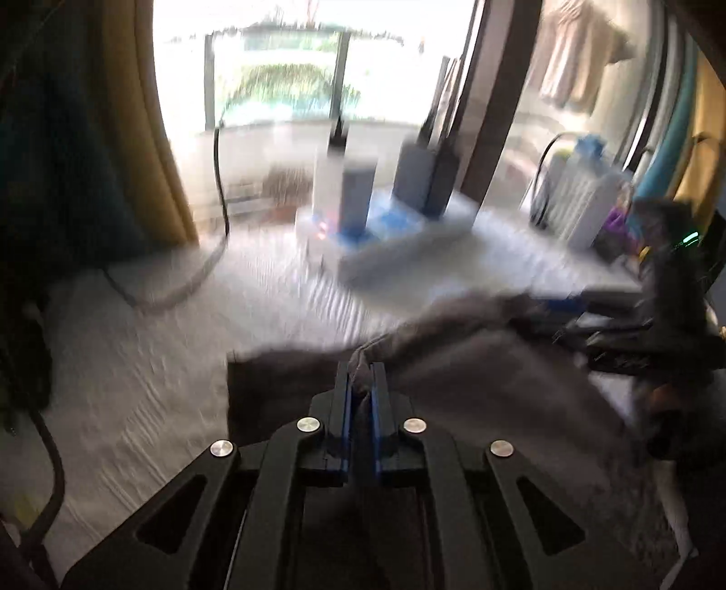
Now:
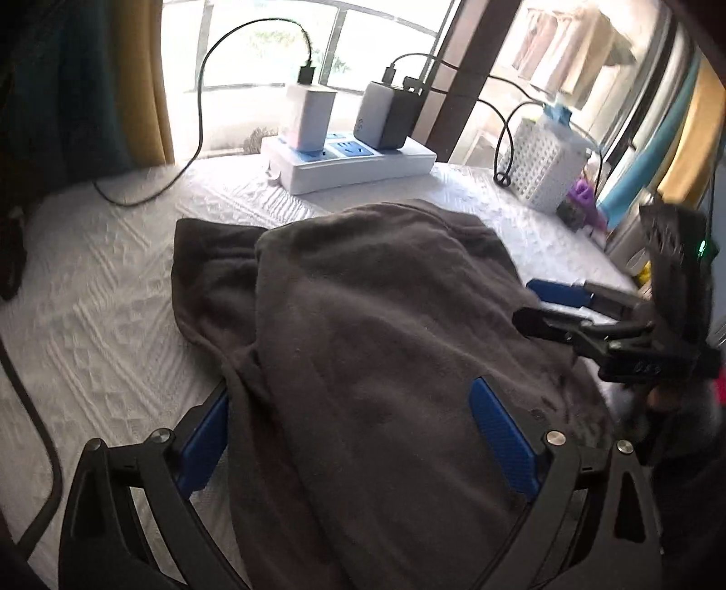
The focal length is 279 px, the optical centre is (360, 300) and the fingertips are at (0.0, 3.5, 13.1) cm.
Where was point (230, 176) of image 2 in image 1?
[266, 261]
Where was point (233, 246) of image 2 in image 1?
[292, 382]
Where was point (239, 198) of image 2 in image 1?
[282, 294]
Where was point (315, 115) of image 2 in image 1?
[355, 197]
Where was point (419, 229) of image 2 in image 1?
[481, 340]
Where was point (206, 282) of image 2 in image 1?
[267, 422]
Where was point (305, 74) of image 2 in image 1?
[334, 141]
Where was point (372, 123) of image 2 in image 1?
[414, 191]
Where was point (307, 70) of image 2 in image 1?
[338, 139]
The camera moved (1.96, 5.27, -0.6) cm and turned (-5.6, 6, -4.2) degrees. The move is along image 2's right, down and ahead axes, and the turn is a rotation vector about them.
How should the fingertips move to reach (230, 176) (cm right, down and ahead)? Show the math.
Same point in image 1: (266, 261)
Lens distortion: too large to triangulate
Depth by eye: about 20.7 cm
Right of the camera: about -11.4 cm
Down from the camera: about -10.8 cm
From the fingertips = (right, down, depth) - fingertips = (-11.4, -10.8, 20.7) - (0.0, 3.5, 13.1) = (-11.4, -14.3, 7.6) cm
Would the fingertips close on that exact spot? no
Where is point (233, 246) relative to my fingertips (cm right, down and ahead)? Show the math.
Same point in image 1: (292, 382)
Lens distortion: too large to triangulate
Depth by eye: about 13.6 cm
Right of the camera: about -6.7 cm
Down from the camera: about -2.9 cm
From the fingertips = (right, down, depth) - fingertips = (-6.7, -2.9, 13.6) - (0.0, 3.5, 13.1) = (-6.7, -6.4, 0.5) cm
Would the fingertips close on that exact spot? no
